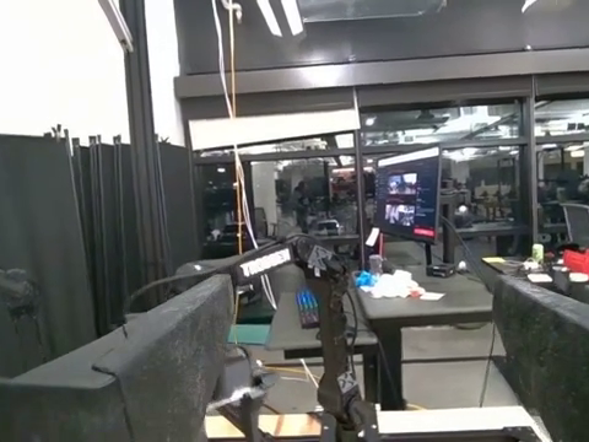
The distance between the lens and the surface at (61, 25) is 2.761 meters.
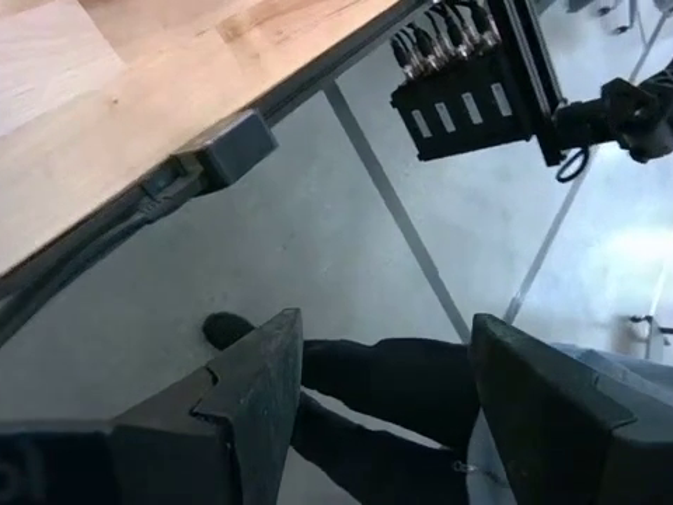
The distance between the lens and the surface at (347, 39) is 0.385 meters.
